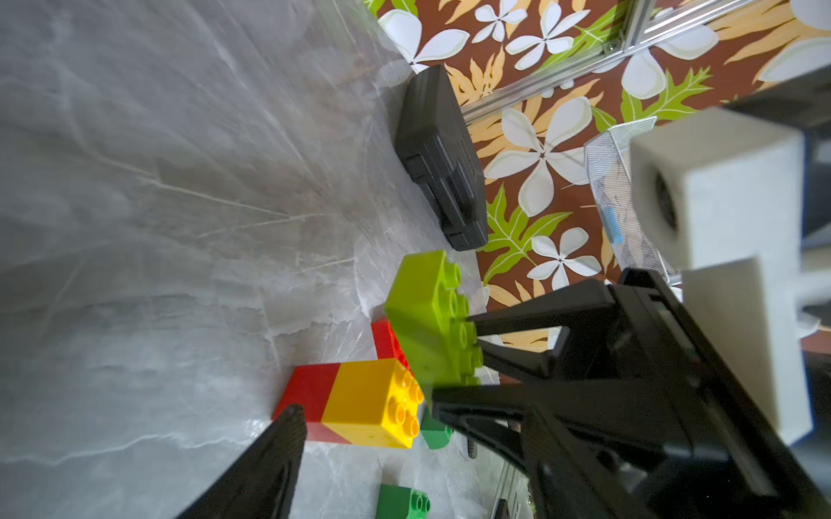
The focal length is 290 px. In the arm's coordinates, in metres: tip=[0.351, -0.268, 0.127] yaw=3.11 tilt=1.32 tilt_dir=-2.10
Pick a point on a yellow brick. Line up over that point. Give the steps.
Yellow brick: at (376, 395)
Spot straight below the gripper: (210, 429)
Error right in the picture ≈ 0.035 m
Error up in the picture ≈ 0.014 m
Picture right, in the arm's axes = (cos(yaw), sin(yaw)) = (cos(3.11), sin(3.11)) = (-1.000, 0.032)
Picture up, in the arm's axes = (-sin(yaw), cos(yaw)) = (-0.032, -1.000)
Move = error right × picture right + error up × picture up = 0.035 × (-1.000, 0.032) + 0.014 × (-0.032, -1.000) = (-0.035, -0.013) m
Goal = tip + move = (0.351, -0.268) + (-0.035, -0.013) = (0.316, -0.281) m
Distance to move = √((-0.035)² + (-0.013)²) = 0.037 m
Lined up before moving (within 0.02 m)? 0.037 ≥ 0.02, so no
